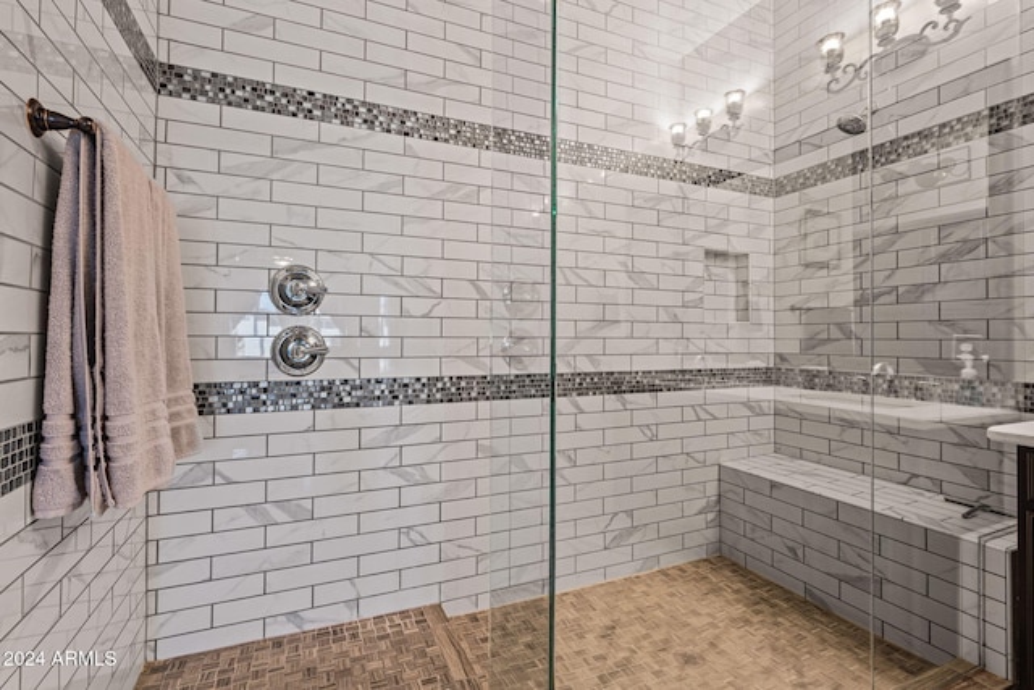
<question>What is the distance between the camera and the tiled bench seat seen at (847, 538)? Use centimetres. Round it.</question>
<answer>152 cm</answer>
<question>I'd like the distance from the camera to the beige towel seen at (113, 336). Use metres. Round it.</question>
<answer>1.13 m</answer>
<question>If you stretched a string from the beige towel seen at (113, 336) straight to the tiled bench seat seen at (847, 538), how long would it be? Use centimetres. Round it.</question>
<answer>169 cm</answer>
